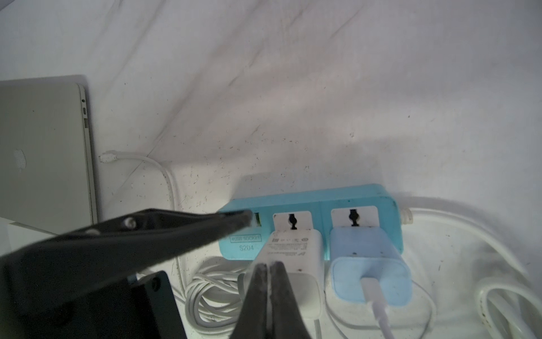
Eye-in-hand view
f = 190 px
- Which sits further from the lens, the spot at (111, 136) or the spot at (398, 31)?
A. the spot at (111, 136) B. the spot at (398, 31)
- A
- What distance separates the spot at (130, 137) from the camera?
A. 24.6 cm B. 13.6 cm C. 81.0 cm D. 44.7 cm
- A
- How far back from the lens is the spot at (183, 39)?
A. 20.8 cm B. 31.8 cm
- A
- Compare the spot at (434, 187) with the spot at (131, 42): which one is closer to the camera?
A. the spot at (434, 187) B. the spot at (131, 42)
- A
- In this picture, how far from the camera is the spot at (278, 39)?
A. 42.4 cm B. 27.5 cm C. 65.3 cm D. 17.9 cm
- D
